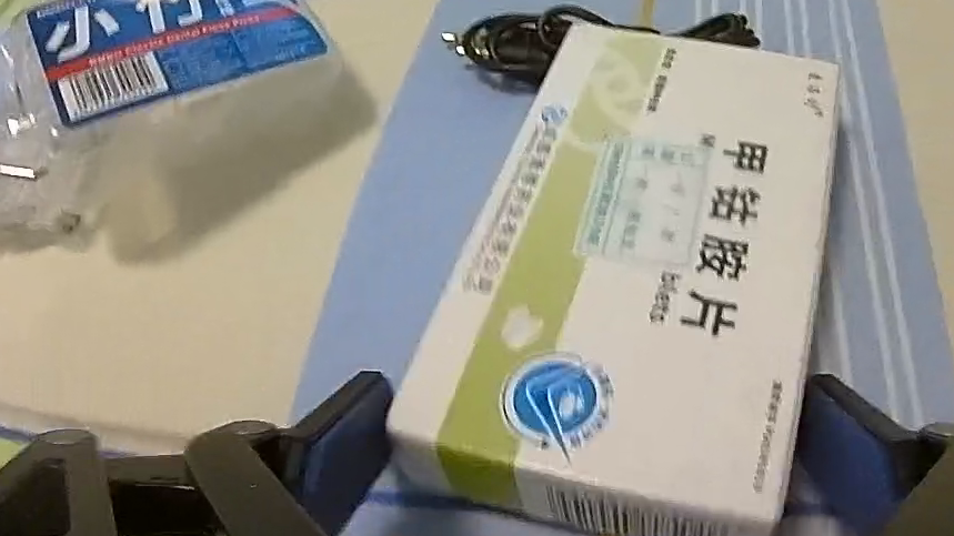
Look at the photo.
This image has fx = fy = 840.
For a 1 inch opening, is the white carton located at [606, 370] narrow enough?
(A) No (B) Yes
A
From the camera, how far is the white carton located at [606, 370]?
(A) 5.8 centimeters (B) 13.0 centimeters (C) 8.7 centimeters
B
